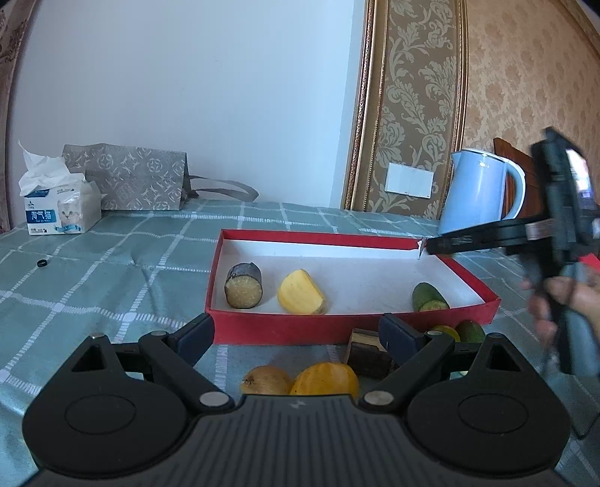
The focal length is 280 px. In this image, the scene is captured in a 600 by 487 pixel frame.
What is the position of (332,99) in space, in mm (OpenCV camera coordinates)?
(108, -462, 769)

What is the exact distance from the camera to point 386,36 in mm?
630

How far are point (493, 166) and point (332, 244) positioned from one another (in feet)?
1.493

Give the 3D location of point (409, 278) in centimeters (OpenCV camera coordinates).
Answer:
(15.5, 4.0, 36.7)

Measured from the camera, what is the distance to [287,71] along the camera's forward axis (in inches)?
28.17

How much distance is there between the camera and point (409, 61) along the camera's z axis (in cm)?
67.1

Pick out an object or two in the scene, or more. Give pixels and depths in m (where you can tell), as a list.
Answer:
- tray (300,332): 0.215 m
- tissue box (60,210): 0.331 m
- brown round fruit (264,380): 0.157 m
- grey paper bag (131,182): 0.475 m
- small black ring (42,263)
- yellow fruit (324,379): 0.164 m

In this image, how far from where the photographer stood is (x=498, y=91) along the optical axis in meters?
0.789

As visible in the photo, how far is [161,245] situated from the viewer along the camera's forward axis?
36.8 centimetres

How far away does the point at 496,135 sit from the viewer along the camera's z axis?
0.861 metres

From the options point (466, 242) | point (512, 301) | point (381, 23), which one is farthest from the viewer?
point (381, 23)

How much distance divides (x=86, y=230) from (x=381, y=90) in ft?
2.650

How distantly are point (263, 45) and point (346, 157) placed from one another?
1.417ft

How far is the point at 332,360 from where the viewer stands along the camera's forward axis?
0.699ft

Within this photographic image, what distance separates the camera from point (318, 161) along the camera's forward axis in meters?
0.835

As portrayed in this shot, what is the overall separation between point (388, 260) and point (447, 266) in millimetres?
94

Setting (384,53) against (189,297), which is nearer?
(189,297)
